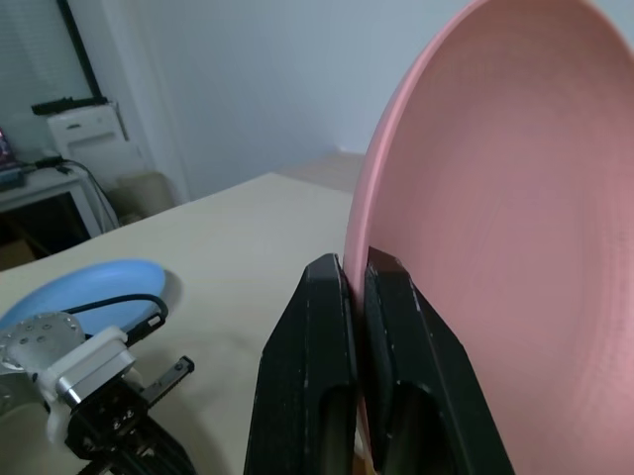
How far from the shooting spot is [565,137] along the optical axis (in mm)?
154

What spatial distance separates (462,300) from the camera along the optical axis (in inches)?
4.99

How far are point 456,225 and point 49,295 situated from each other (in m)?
0.57

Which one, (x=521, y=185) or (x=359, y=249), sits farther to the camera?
(x=521, y=185)

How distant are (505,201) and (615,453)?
0.11 m

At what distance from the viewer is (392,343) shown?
0.06m

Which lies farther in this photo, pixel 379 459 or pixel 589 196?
pixel 589 196

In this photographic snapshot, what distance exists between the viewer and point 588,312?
0.17m

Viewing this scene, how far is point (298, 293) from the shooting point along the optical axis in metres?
0.07

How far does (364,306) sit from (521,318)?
9.8cm

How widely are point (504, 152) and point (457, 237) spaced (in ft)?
0.13

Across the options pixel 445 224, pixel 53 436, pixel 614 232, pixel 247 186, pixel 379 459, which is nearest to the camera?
pixel 379 459

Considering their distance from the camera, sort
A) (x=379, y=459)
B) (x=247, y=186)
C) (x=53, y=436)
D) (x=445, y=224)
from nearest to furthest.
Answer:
(x=379, y=459)
(x=445, y=224)
(x=53, y=436)
(x=247, y=186)

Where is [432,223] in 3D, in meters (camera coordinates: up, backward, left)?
(0.004, -0.120, -0.036)

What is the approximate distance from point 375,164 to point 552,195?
11.2 cm

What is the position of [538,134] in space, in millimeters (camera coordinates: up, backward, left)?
(39, -146, -85)

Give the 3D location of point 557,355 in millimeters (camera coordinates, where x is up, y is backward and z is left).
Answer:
(-48, -156, -98)

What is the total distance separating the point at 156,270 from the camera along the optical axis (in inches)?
20.82

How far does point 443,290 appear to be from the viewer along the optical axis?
0.12 meters

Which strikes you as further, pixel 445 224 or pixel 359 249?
pixel 445 224

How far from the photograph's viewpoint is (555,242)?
6.20 inches

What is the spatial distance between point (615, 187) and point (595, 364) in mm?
77

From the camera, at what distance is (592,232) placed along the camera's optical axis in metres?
0.17
